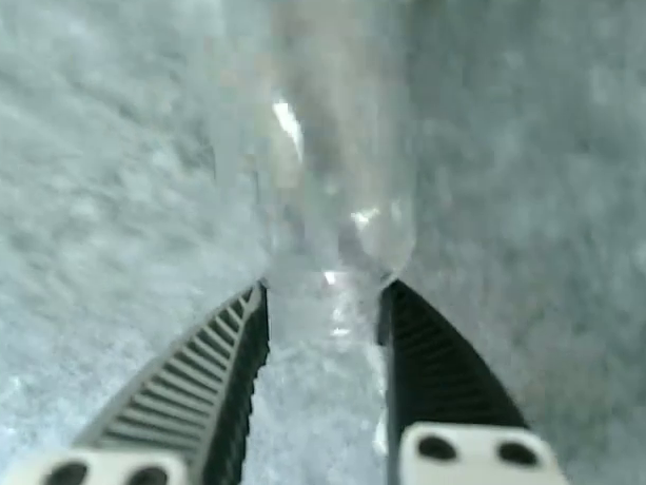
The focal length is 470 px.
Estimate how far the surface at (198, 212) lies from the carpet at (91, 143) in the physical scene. Just about 1.4 in.
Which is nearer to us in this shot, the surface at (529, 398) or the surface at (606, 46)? Closer: the surface at (606, 46)
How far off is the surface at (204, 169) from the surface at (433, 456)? Best guess: 3.8 in.
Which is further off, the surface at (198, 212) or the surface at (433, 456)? It would be the surface at (198, 212).
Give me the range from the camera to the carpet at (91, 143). Roughly 5.4 in from the viewpoint.
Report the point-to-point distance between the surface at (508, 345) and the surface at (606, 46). Roughly 3.5 in in a straight line.
